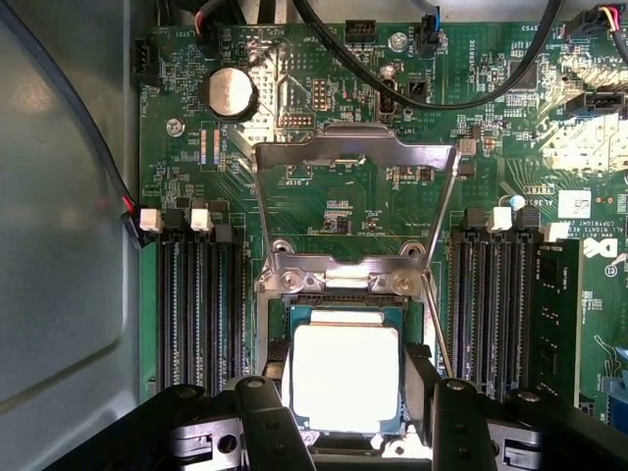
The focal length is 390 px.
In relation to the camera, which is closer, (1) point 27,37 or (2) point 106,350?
(1) point 27,37

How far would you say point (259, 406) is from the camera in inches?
3.50

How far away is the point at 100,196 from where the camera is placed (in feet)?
0.47

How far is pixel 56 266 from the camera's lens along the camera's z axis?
0.399ft

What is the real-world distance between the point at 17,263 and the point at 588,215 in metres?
0.20

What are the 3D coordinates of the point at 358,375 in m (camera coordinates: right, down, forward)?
(0.017, 0.051, 0.145)

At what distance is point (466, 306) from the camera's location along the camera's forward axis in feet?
0.53

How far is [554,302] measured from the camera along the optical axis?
0.464 feet

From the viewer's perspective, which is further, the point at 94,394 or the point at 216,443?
the point at 94,394

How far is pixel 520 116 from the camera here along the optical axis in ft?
0.52

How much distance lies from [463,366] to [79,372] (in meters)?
0.15

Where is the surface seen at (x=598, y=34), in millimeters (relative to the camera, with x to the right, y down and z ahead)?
(114, -82, 153)

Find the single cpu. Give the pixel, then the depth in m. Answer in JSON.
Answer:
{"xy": [346, 378], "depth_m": 0.145}

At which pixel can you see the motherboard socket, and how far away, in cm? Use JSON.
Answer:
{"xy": [339, 283], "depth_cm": 15.9}

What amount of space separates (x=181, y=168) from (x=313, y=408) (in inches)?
4.45

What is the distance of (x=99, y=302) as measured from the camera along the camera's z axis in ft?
0.48

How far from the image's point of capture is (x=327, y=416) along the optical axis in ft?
0.48

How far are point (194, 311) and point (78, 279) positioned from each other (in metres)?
0.05

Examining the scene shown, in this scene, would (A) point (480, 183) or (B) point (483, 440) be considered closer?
(B) point (483, 440)
